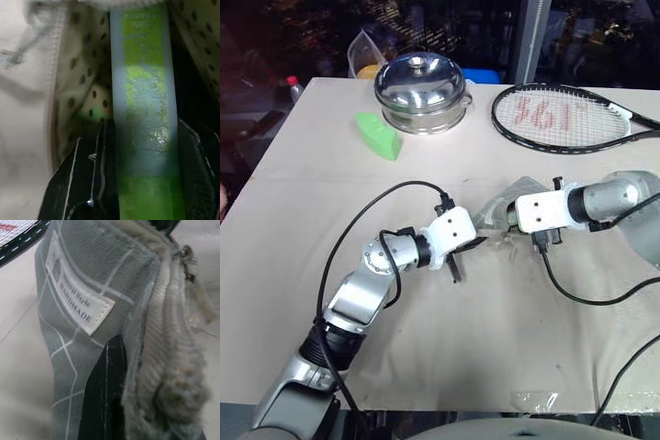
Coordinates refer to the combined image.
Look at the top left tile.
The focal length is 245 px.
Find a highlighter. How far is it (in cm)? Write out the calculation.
Location: (145, 138)
Endpoints: (115, 129), (176, 126)
Apparent size = √((176 − 115)² + (129 − 126)²) = 61 px
Real size ≈ 2.1 cm
Distance from the camera = focal length × real size ÷ apparent size = 245 × 2.1 ÷ 61 = 8.4 cm
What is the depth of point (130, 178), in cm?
8.4
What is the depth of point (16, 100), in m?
0.129
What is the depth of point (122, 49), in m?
0.085
